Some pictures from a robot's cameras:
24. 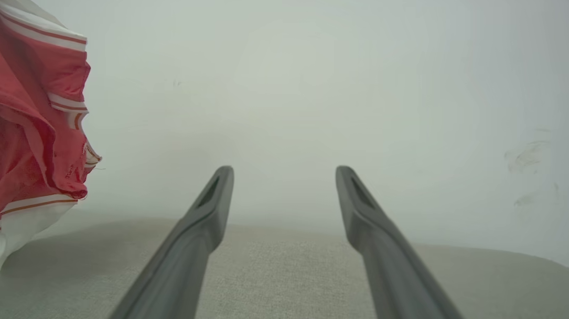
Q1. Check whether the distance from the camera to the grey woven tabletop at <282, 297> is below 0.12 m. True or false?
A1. false

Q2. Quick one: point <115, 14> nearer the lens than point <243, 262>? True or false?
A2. false

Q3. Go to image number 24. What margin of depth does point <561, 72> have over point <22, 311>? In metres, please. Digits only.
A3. 0.184

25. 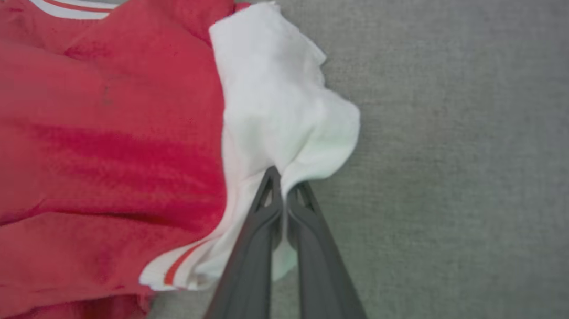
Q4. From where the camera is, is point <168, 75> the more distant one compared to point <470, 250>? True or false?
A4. true

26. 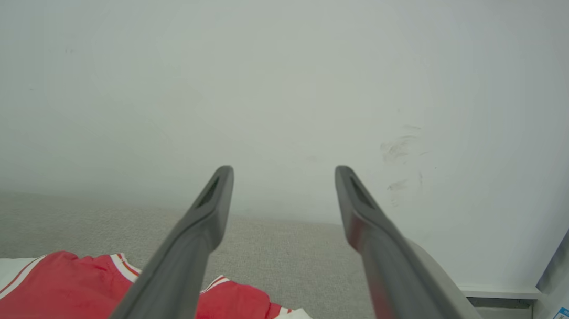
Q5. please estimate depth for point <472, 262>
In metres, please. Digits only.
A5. 0.714

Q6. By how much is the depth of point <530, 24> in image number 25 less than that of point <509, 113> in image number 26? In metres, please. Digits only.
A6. 0.434

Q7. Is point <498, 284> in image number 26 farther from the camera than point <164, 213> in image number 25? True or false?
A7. true

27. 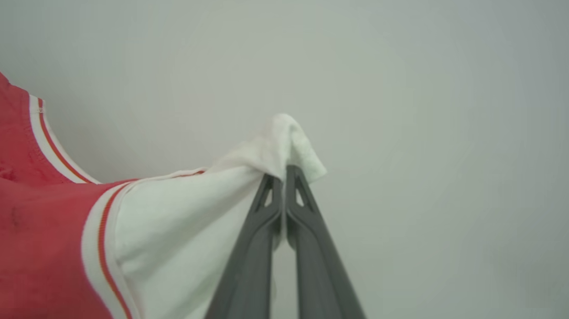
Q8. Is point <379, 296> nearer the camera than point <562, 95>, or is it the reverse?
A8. point <562, 95>

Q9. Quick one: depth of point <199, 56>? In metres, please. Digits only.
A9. 0.307

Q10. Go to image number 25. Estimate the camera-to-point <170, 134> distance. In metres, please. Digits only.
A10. 0.132

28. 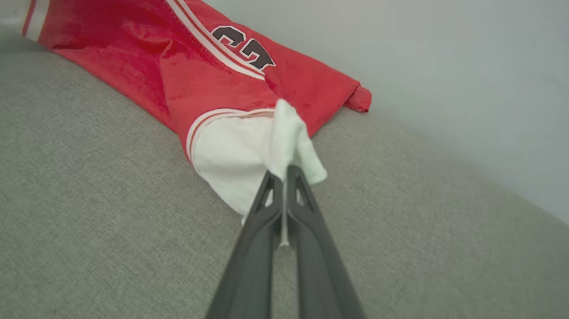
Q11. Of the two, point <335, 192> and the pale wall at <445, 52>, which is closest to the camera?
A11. point <335, 192>

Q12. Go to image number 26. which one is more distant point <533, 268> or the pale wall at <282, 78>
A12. point <533, 268>

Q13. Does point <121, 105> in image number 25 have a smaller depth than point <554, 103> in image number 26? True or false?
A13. true

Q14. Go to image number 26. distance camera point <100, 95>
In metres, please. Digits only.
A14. 0.547

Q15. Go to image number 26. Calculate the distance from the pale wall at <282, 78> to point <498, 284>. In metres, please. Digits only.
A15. 0.872

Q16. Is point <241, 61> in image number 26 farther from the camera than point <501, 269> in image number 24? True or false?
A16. true

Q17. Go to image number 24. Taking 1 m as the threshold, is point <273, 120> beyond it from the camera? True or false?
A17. false

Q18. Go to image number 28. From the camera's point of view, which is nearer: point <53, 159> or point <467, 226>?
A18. point <53, 159>

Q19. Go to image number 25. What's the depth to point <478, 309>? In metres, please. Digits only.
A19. 0.116

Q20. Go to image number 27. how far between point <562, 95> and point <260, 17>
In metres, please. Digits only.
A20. 0.372

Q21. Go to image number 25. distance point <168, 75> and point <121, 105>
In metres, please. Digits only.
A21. 0.034

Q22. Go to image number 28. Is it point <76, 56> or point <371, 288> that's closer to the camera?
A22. point <371, 288>

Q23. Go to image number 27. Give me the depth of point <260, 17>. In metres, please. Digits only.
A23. 0.294

